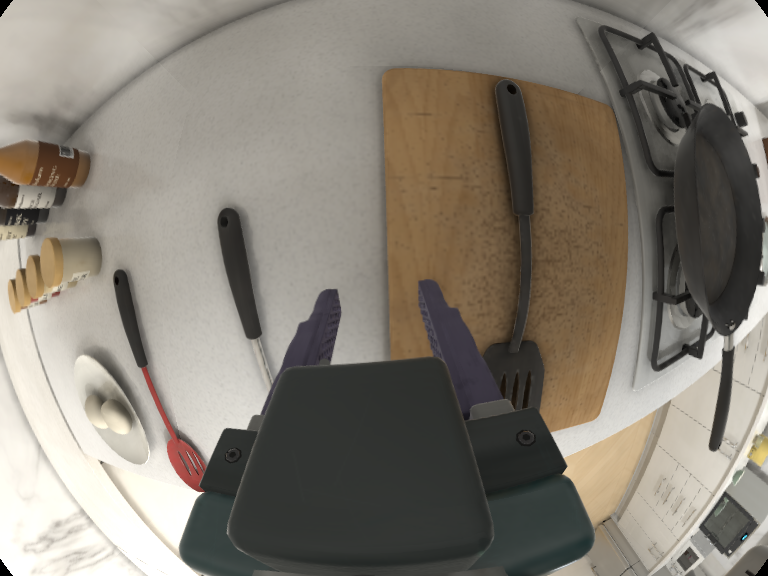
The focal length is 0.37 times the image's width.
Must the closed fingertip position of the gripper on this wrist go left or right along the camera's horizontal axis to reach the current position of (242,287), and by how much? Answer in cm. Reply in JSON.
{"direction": "left", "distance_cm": 12.3}

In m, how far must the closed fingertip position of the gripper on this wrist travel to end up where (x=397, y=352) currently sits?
0.08

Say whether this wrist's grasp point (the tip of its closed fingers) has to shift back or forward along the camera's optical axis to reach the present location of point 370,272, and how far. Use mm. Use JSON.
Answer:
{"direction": "forward", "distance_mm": 74}

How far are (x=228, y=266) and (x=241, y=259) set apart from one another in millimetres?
15

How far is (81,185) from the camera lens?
22.0cm

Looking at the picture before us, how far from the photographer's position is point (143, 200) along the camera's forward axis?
0.757 feet

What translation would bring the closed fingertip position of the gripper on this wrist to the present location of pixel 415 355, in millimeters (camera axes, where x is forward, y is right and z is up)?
(63, 29, -51)

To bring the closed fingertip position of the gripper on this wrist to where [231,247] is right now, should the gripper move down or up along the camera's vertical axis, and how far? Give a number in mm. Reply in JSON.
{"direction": "up", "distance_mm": 41}

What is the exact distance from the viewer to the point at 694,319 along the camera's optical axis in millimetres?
238

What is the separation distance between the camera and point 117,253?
0.24 m

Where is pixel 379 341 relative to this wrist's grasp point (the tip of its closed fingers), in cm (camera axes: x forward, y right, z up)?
(8.4, -0.1, -4.3)

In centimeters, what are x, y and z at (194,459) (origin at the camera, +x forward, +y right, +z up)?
(28.4, -26.7, -24.1)

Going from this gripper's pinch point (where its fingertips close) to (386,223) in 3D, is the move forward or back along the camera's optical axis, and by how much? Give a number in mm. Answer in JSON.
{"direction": "forward", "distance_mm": 67}

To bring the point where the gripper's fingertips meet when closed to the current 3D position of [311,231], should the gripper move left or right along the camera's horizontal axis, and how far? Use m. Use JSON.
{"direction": "left", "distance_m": 0.060}

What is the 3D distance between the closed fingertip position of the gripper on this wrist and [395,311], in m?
0.06

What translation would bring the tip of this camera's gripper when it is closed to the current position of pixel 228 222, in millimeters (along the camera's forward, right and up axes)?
(52, -135, 63)

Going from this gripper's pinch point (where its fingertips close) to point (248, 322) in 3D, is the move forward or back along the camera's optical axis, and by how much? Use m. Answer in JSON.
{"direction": "forward", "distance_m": 0.068}

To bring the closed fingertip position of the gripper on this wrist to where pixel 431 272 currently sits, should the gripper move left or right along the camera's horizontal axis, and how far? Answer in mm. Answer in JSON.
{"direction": "right", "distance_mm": 40}

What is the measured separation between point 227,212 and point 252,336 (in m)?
0.12

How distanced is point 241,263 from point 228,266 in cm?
1.4
